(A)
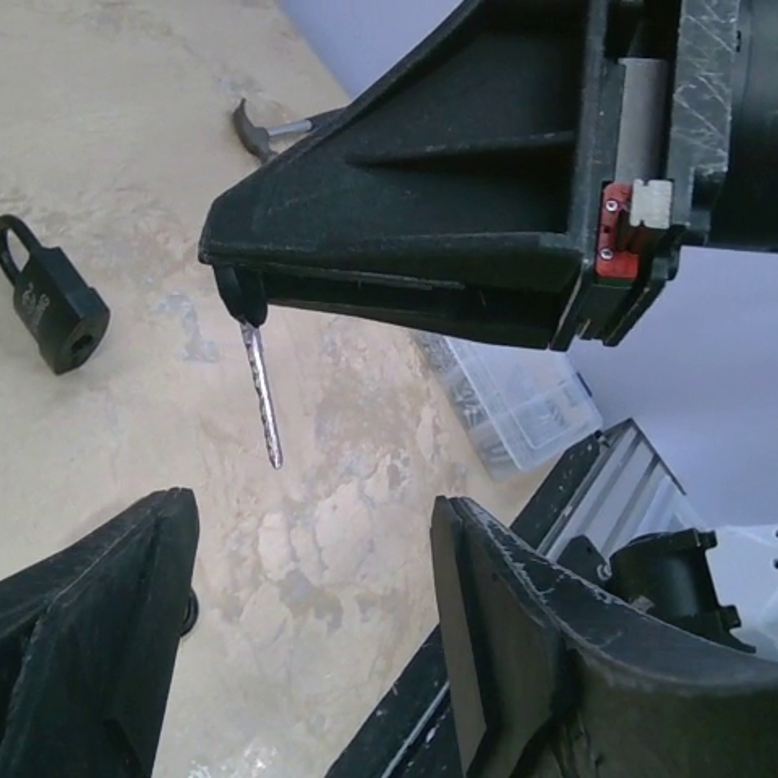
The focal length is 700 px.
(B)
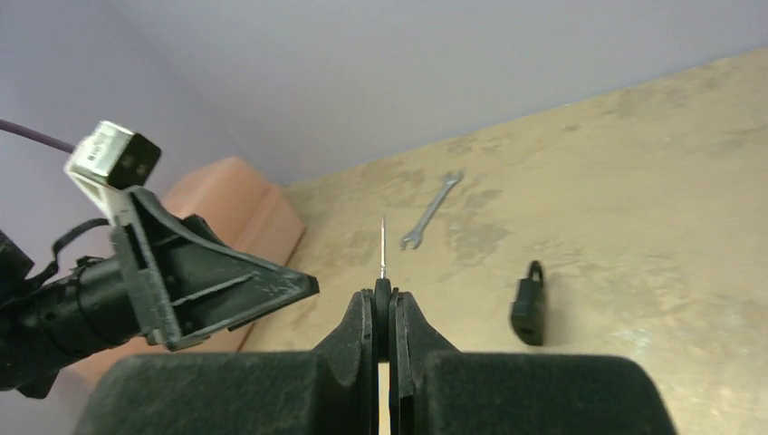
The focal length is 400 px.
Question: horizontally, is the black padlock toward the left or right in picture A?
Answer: Left.

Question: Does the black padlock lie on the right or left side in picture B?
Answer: Right.

